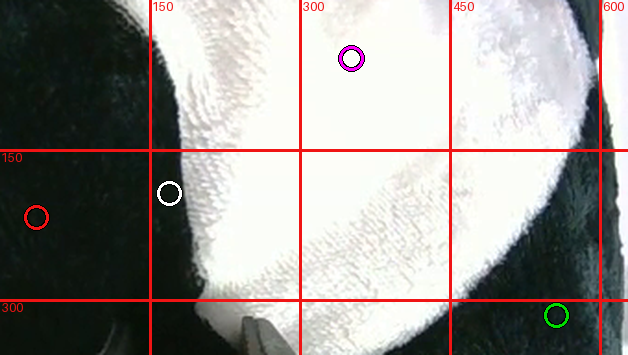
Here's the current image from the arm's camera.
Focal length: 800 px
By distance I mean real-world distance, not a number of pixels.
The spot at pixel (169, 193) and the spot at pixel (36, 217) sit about 2.4 centimetres from each other.
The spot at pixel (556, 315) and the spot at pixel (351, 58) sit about 9.0 centimetres from each other.
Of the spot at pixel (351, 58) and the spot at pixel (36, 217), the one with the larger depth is the spot at pixel (351, 58).
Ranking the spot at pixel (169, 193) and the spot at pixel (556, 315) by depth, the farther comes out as the spot at pixel (556, 315).
